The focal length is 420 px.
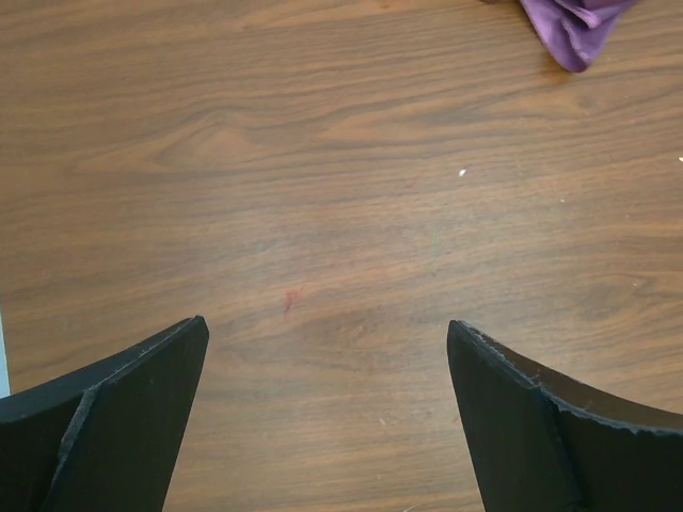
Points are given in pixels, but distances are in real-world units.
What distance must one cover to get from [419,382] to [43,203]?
34.2 cm

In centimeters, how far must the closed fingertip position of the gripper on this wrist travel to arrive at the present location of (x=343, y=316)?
19.5

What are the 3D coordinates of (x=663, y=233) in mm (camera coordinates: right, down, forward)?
(270, -23, 352)

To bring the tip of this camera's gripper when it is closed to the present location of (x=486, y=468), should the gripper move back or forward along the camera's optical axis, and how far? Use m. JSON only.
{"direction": "back", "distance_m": 0.041}

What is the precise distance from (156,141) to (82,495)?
0.32 metres

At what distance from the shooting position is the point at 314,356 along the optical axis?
34.1 centimetres

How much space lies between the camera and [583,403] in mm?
77

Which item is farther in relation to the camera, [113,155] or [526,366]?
[113,155]

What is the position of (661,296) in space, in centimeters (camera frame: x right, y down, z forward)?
(26.7, 3.1, 35.1)

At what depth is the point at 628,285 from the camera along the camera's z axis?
0.35 m

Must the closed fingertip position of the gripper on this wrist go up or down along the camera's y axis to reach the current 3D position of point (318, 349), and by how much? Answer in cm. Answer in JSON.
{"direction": "down", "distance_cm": 4.9}

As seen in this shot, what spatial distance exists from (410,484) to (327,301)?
167 millimetres

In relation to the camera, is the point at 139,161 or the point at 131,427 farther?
the point at 139,161

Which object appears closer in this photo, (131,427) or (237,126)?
(131,427)

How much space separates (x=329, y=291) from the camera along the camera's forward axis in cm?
34.2

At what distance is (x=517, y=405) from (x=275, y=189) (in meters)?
0.28

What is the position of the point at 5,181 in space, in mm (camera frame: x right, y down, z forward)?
(-280, -63, 336)

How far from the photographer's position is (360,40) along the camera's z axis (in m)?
0.35

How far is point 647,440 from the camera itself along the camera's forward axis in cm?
5.1

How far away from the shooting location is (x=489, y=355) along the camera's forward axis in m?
0.11

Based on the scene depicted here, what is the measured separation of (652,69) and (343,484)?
43.9 centimetres

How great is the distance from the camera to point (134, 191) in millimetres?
339

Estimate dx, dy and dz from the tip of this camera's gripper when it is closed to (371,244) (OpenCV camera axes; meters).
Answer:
(0.027, -0.037, 0.196)

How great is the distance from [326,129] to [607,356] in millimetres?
305

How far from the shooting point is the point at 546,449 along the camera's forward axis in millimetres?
76
